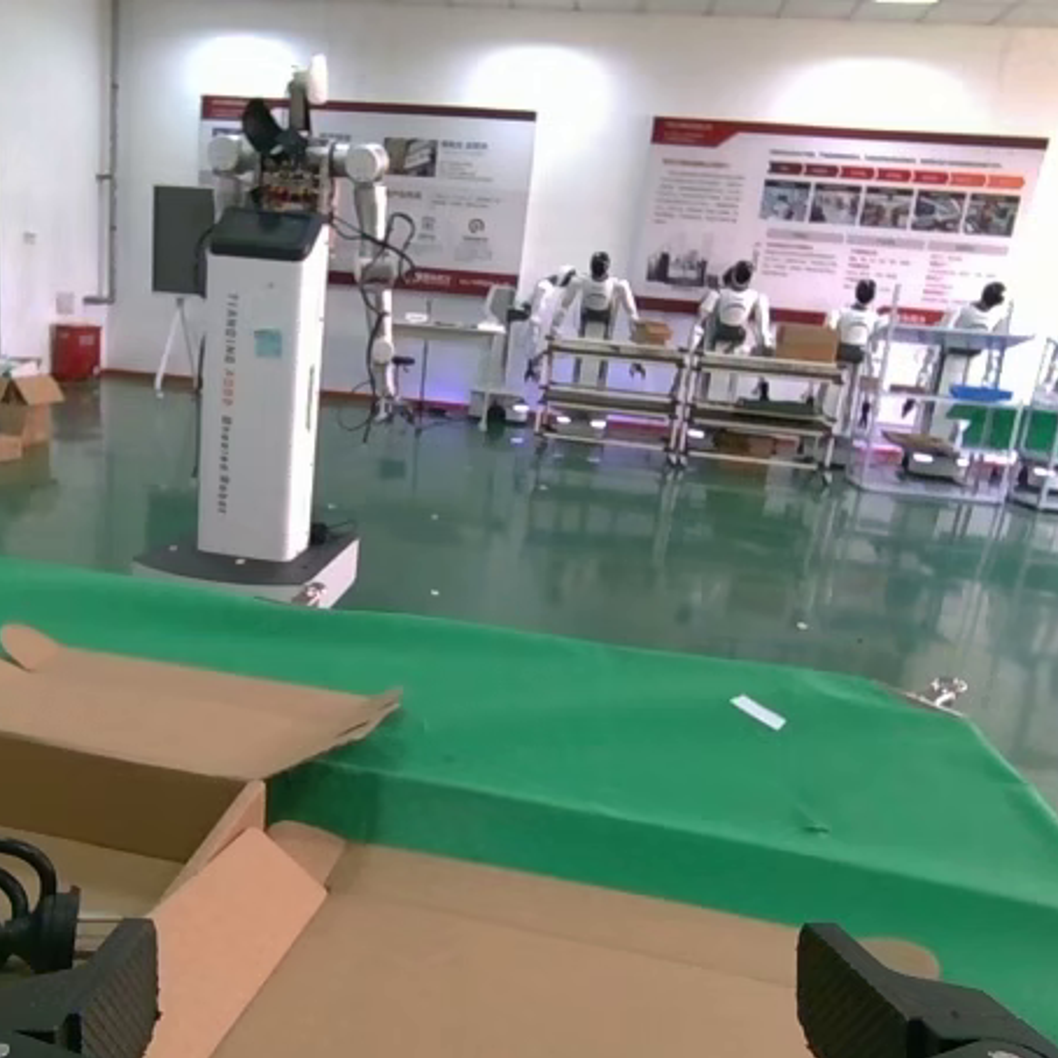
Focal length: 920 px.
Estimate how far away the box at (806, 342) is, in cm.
553.5
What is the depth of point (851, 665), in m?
2.896
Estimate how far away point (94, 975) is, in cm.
12.6
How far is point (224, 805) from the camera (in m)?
0.445
